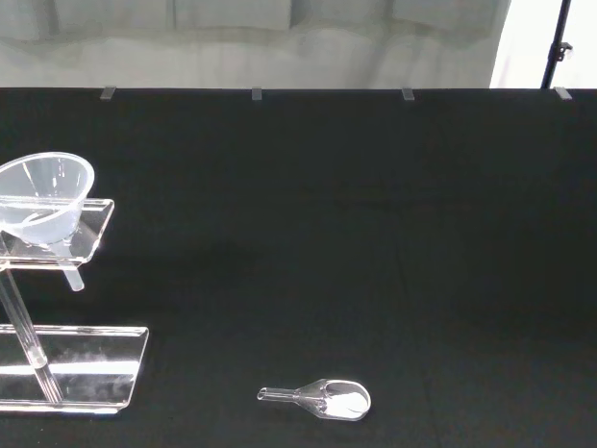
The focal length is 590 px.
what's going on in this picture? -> a few see-through items, including a two-level stand at the left, sit on a black surface with a pale grey curtain-like backdrop behind it.
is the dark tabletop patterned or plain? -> plain black, no pattern
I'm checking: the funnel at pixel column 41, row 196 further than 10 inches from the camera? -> Yes.
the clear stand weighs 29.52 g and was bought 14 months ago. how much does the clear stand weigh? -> the clear stand weighs 29.52 g.
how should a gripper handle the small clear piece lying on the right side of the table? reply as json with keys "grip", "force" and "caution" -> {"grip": "close gently around the narrow neck", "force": "light", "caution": "it looks smooth and may be fragile, so don't squeeze hard or drop it"}
